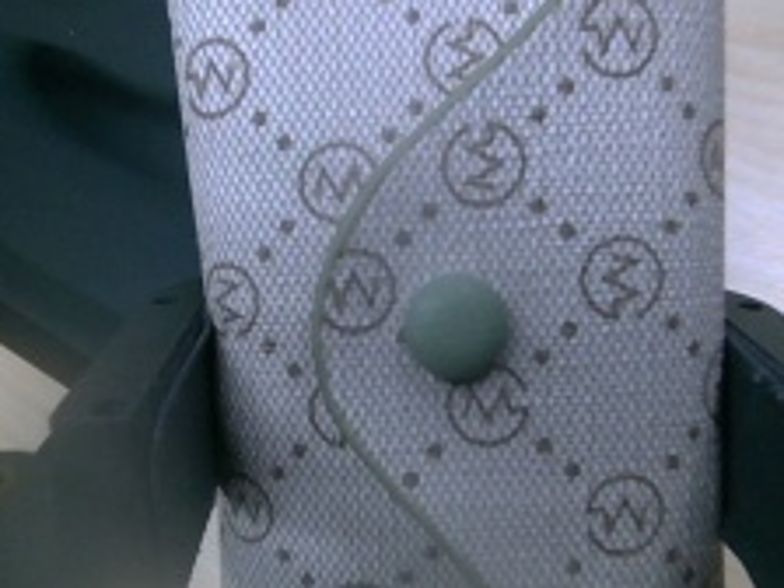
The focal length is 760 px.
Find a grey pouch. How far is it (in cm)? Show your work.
Location: (463, 302)
Opposite edges: (208, 302), (719, 288)
Size in the image = √((719 − 208)² + (302 − 288)²) = 511 px
True size ≈ 5.3 cm
Distance from the camera = focal length × true size / size in the image = 760 × 5.3 / 511 = 7.9 cm
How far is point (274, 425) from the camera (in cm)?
8.1
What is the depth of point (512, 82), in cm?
7.2
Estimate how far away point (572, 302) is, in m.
0.07
